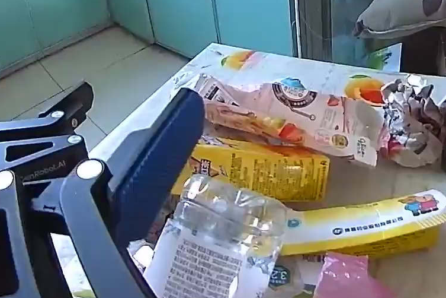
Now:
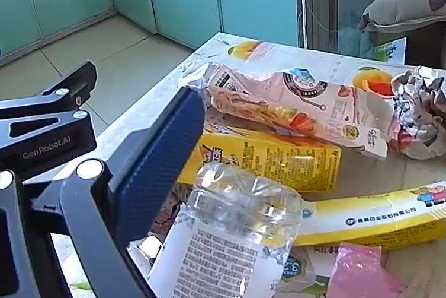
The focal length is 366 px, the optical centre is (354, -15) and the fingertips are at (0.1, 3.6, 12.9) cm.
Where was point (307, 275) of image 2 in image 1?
[295, 284]
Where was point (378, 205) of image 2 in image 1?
[365, 214]
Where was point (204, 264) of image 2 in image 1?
[190, 273]
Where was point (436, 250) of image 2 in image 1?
[426, 258]
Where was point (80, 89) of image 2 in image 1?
[75, 111]
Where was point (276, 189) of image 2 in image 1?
[260, 200]
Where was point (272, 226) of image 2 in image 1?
[258, 236]
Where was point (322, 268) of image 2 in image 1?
[310, 276]
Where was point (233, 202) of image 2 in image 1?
[221, 212]
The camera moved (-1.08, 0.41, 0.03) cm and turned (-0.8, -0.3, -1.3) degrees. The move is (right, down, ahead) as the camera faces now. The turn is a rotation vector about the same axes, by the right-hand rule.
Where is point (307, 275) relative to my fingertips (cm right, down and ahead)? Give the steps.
Match in image 1: (295, 284)
Lens distortion: too large to triangulate
Depth ~ 16.4 cm
Right of the camera ~ -2.8 cm
Down from the camera ~ 17.1 cm
From the fingertips = (right, down, depth) - fingertips = (-2.8, 17.1, 16.4) - (0.1, 3.6, 12.9) = (-2.9, 13.5, 3.5) cm
Would closing now pinch that exact spot? no
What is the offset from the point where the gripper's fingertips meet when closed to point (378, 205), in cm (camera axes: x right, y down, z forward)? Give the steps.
Match in image 1: (365, 214)
Lens distortion: too large to triangulate
Depth ~ 20.9 cm
Right of the camera ~ 1.6 cm
Down from the camera ~ 14.5 cm
From the fingertips = (right, down, depth) - fingertips = (1.6, 14.5, 20.9) - (0.1, 3.6, 12.9) = (1.5, 10.9, 8.0) cm
Would closing now pinch that exact spot? no
